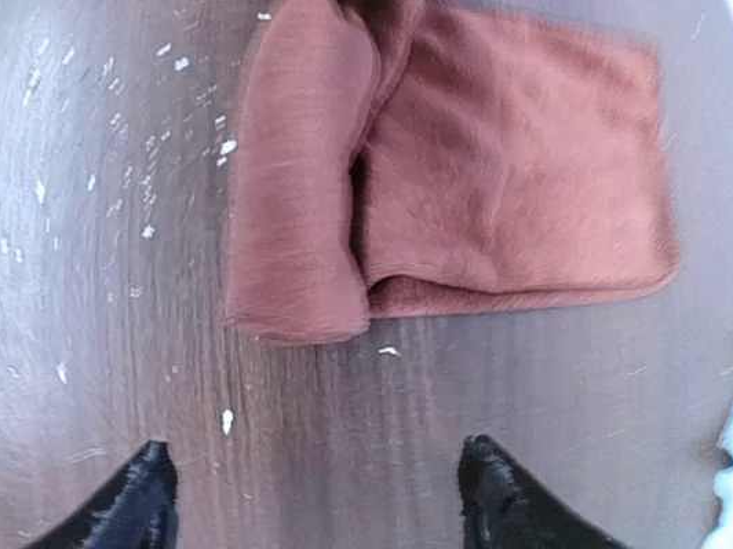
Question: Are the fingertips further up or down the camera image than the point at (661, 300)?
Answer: down

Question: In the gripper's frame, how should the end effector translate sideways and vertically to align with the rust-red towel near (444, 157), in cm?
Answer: right by 5.4 centimetres; up by 3.3 centimetres

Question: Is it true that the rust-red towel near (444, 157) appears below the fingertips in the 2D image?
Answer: no

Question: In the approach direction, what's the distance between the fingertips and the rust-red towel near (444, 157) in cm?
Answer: 12.4 centimetres

